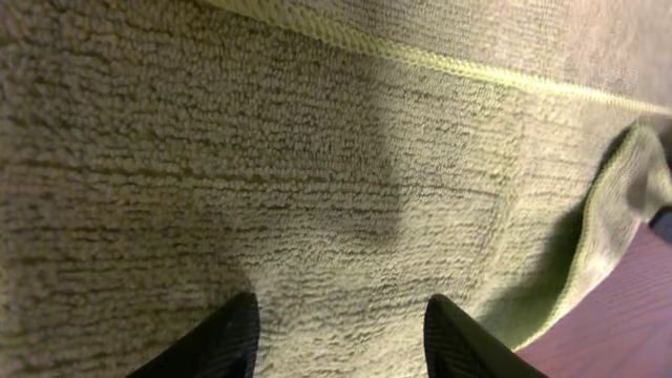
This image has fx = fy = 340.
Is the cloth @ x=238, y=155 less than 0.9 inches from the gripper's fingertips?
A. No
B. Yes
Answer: A
